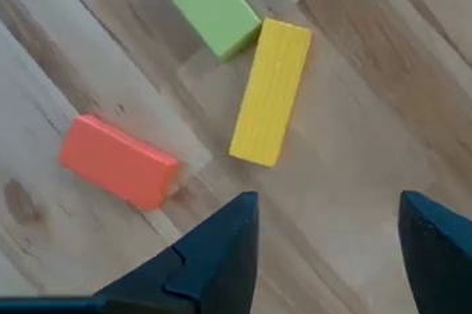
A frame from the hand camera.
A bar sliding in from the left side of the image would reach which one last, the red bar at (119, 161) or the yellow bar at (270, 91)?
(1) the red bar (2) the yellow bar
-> 2
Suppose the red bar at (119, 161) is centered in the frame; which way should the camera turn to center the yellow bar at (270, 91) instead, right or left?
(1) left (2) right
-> 2
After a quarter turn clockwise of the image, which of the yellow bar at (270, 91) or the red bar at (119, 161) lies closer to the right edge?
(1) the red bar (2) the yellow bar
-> 2
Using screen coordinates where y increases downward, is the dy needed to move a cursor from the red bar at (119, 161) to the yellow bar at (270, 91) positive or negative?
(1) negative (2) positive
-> 1
